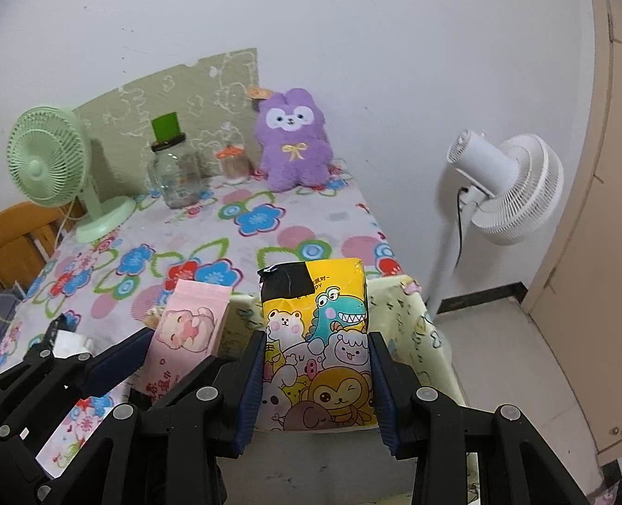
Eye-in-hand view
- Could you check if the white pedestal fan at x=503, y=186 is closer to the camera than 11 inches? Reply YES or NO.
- NO.
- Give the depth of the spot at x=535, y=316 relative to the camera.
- Depth: 97.0 centimetres.
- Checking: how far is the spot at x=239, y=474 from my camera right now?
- About 16.3 centimetres from the camera.
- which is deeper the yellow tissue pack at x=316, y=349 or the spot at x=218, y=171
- It's the spot at x=218, y=171.
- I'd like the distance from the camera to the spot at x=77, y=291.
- Roughly 35.8 centimetres.
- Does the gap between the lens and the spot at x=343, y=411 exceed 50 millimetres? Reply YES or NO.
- YES.
